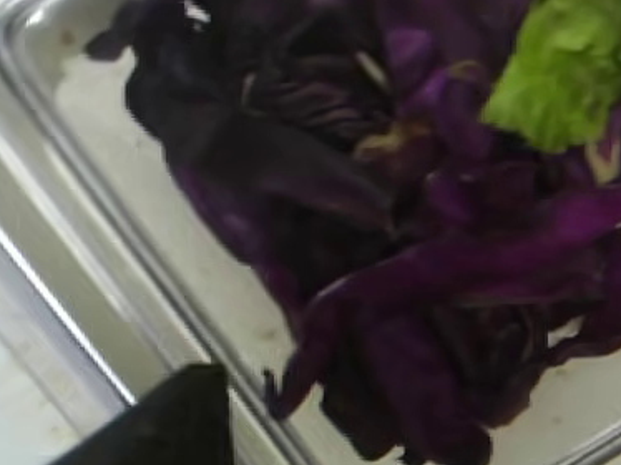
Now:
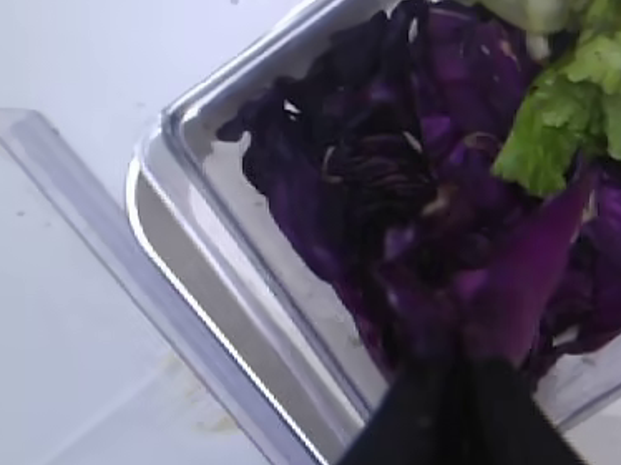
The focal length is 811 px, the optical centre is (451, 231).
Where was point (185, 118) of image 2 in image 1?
[26, 25]
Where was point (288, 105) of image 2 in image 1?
[191, 9]
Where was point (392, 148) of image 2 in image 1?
[340, 73]
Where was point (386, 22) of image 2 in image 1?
out of view
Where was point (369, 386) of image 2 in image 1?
hidden
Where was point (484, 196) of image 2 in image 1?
[464, 145]
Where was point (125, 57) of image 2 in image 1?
out of view
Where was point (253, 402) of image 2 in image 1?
hidden
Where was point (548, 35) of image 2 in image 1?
out of view
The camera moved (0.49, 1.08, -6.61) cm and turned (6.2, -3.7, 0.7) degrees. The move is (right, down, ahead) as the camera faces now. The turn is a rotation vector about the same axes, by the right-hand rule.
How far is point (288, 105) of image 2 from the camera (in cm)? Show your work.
In image 1: (191, 9)
Lens distortion: small
Corrected for the turn = (191, 9) rotated by (-6.2, 3.7, -0.7) degrees = (251, 107)
Parallax in x = 251 - 288 = -37 px
Pixels from centre = 251 - 451 = -200 px
Depth = (focal length × move right - pixels from centre × move ahead) / parallax = (811 × 0.49 - (-200) × (-6.61)) / (-37) = (397.39 - 1322) / (-37) = -924.61 / (-37) = 25.0 cm
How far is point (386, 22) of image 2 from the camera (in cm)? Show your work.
In image 1: out of view, so can't triangulate
Estimated depth ≈ 24.0 cm
